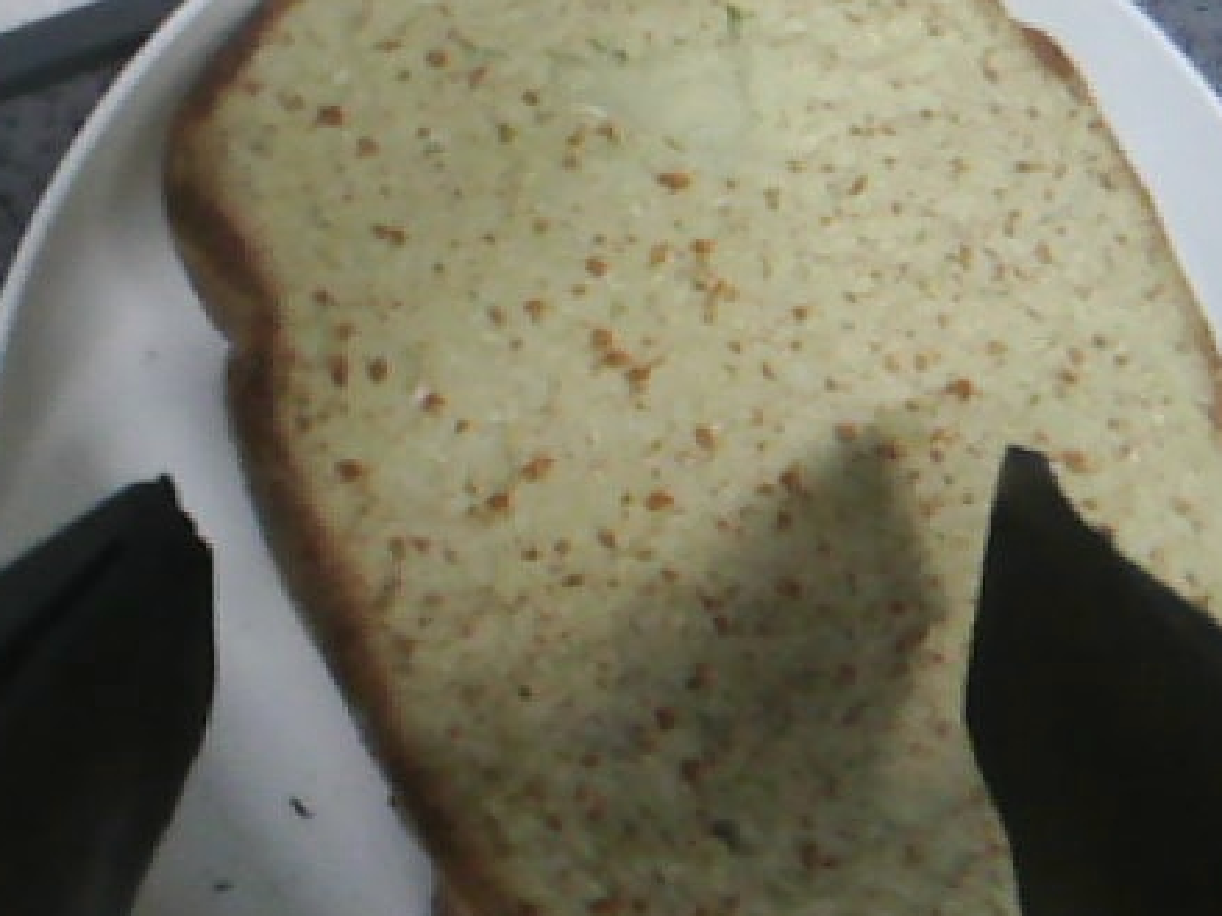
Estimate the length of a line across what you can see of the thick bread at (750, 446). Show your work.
Actual size ≈ 10.6 cm
Edges: (337, 672), (1156, 226)
Size in pixels = sqrt((1156 - 337)^2 + (672 - 226)^2) = 933 px
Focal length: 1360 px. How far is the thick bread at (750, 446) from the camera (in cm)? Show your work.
Distance = focal length * actual size / size in pixels = 1360 * 10.6 / 933 = 15.5 cm
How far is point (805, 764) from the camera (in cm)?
14.1
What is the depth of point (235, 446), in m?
0.157
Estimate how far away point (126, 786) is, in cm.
9.9
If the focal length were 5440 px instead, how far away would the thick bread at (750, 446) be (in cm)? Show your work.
Distance = focal length * actual size / size in pixels = 5440 * 10.6 / 933 = 61.8 cm
